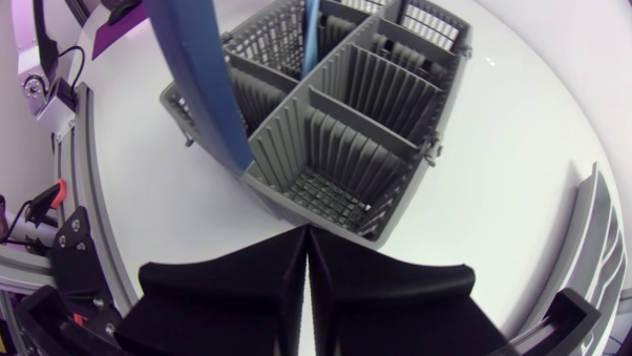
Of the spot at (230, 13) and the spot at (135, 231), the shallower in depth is the spot at (135, 231).
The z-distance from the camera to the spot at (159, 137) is 24.4 cm.
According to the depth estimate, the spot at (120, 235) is 20.1 cm from the camera.
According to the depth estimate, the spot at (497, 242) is 20.0 cm from the camera.
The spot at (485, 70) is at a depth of 29.1 cm.
